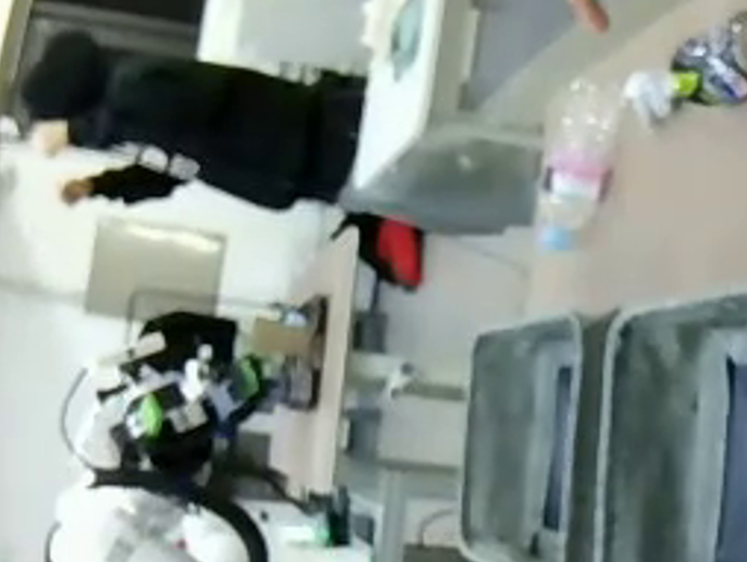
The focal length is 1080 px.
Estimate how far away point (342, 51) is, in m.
5.101
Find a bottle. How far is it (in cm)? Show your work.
Position in the image: (583, 133)
Edges: (559, 249), (593, 81)
Span in the image = √((593 - 559)² + (249 - 81)²) = 171 px
Real span ≈ 16.7 cm
Distance from the camera = focal length · real span / span in the image = 1080 · 16.7 / 171 = 105.5 cm
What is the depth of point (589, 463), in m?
0.795
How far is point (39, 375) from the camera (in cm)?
568.7
